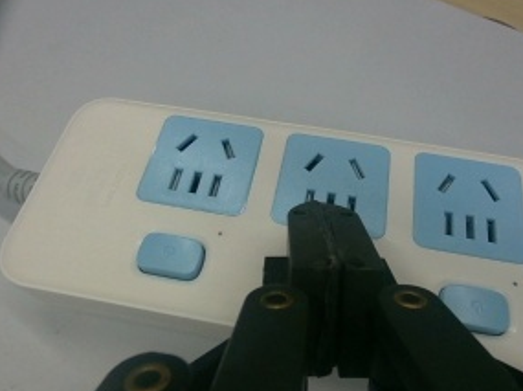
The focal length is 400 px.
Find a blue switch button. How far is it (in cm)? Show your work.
Pixel: (169, 257)
Opposite edges: (138, 249), (203, 262)
Span in the image = √((203 - 138)² + (262 - 249)²) = 66 px
True span ≈ 1.9 cm
Depth = focal length × true span / span in the image = 400 × 1.9 / 66 = 11.5 cm
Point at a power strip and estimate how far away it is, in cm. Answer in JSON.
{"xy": [147, 228], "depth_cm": 11.6}
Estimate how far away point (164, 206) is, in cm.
12.0
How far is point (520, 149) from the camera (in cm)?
17.0
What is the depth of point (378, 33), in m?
0.20
